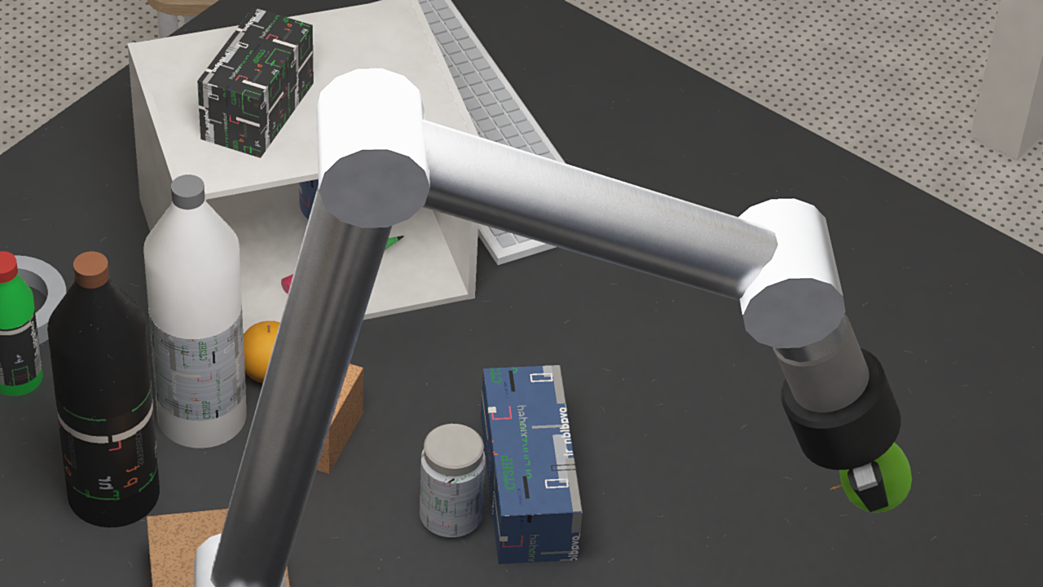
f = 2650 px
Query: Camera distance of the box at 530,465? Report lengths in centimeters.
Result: ~250 centimetres
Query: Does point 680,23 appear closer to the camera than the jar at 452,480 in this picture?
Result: No
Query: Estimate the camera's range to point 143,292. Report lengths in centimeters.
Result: ~274 centimetres
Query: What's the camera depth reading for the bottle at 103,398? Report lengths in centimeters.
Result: ~239 centimetres
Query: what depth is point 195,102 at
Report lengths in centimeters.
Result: ~262 centimetres
